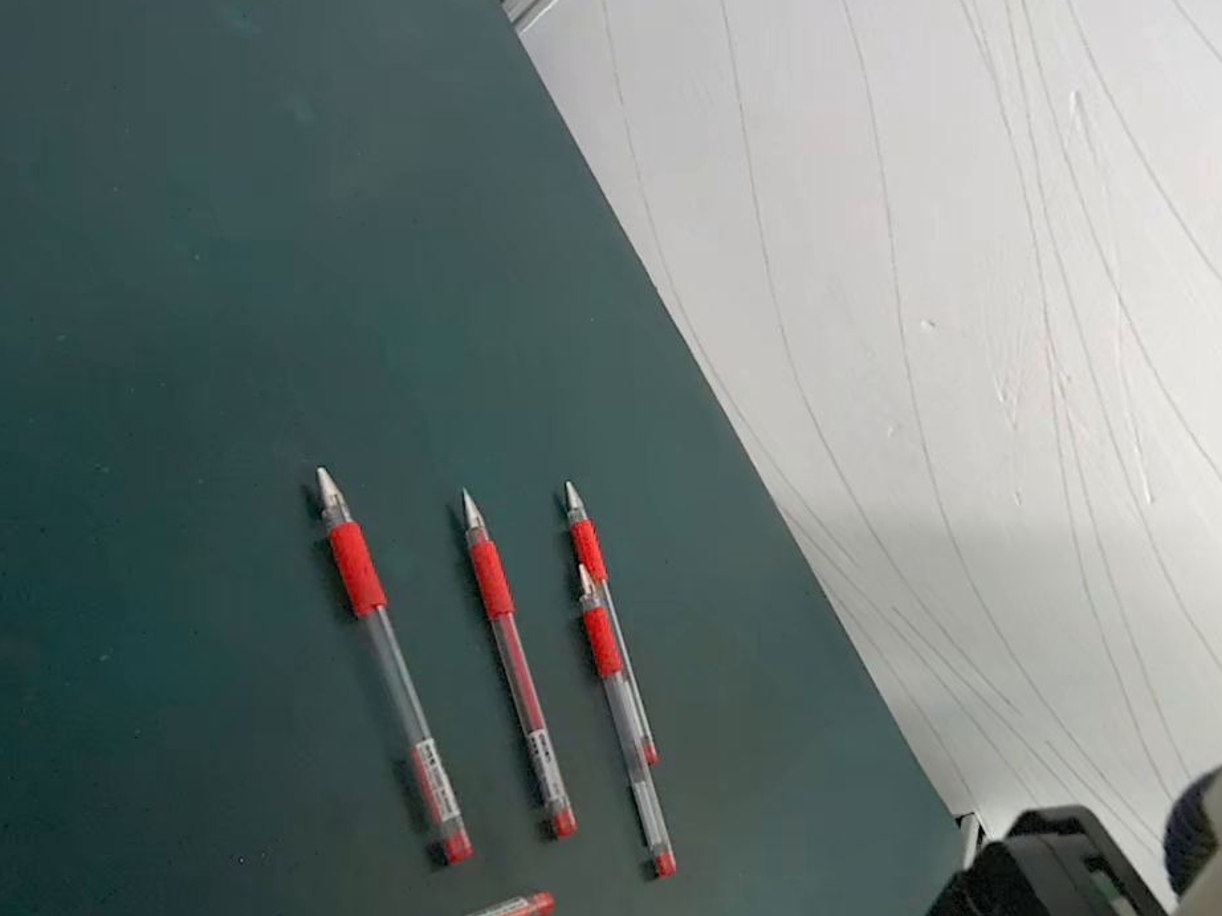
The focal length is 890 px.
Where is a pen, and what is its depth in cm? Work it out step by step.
Position in the image: (369, 598)
Opposite edges: (321, 468), (461, 859)
Apparent size = √((461 − 321)² + (859 − 468)²) = 415 px
True size ≈ 13.3 cm
Depth = focal length × true size / apparent size = 890 × 13.3 / 415 = 28.5 cm
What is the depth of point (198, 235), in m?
0.320
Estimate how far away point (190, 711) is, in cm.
24.0
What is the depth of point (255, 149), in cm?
36.8
